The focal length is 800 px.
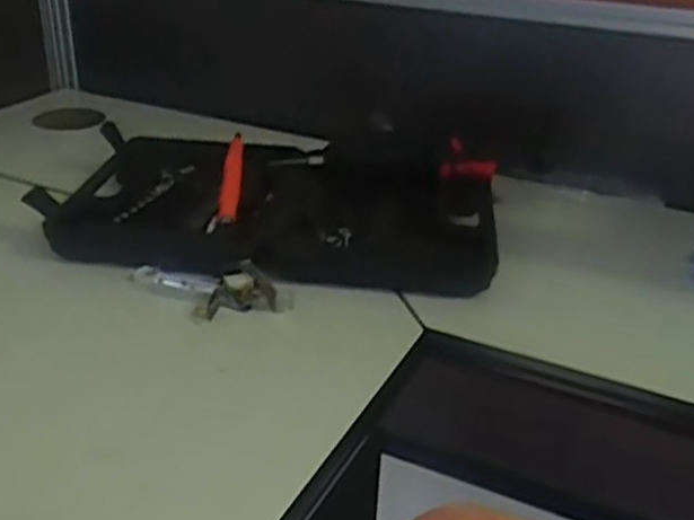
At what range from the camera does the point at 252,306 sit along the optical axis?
21.46 inches

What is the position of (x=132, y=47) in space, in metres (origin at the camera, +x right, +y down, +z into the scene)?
(-0.267, -0.264, 0.991)

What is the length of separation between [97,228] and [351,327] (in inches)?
8.37

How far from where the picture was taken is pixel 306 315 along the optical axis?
54.7cm

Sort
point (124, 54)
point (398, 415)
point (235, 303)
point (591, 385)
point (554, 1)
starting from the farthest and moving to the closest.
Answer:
1. point (124, 54)
2. point (554, 1)
3. point (398, 415)
4. point (235, 303)
5. point (591, 385)

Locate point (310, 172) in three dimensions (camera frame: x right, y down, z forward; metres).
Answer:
(-0.031, -0.076, 0.687)

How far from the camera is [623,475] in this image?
53.4 cm

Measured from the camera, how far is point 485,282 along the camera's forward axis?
1.867 feet

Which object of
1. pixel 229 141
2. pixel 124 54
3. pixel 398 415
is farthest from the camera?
pixel 124 54

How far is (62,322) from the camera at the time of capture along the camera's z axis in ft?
1.71

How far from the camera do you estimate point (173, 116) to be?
2.872ft

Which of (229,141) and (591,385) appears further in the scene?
(229,141)

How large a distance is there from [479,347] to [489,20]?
33.4 cm

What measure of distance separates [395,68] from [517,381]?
1.270 feet

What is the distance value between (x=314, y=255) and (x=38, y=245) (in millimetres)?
210

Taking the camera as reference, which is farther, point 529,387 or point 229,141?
point 229,141

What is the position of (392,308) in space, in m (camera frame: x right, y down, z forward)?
(0.031, 0.034, 0.558)

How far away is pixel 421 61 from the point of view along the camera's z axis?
77.9 cm

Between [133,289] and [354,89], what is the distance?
39.8cm

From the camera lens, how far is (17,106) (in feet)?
2.98

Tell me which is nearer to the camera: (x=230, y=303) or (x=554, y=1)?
(x=230, y=303)

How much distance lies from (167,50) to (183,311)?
0.53 meters

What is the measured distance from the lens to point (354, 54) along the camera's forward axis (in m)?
0.82
